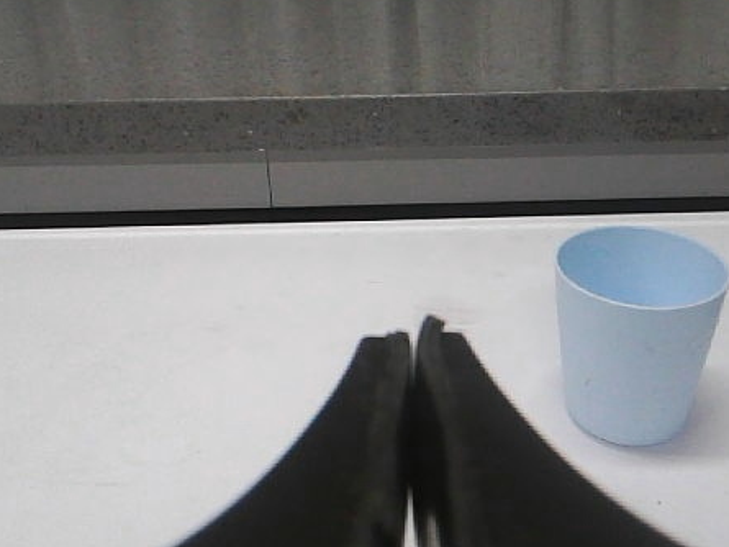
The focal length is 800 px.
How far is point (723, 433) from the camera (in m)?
0.381
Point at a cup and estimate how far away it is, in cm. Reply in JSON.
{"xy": [639, 333], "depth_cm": 33.5}
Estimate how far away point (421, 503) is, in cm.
10.2
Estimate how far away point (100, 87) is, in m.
0.578
